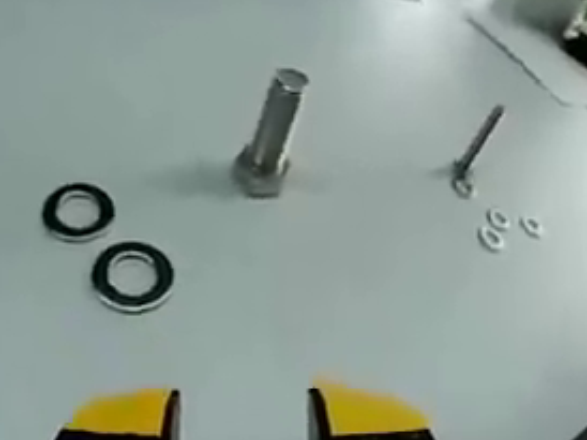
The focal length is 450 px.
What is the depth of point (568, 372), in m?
0.200
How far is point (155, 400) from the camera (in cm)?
9.4
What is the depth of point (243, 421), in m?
0.160
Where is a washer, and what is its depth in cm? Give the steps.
Pixel: (127, 301)
Endpoints: (91, 276), (172, 276)
Size in the image = 172 - 91 = 81 px
Physical size ~ 3.6 cm
Depth = focal length * physical size / size in the image = 450 * 3.6 / 81 = 20.0 cm
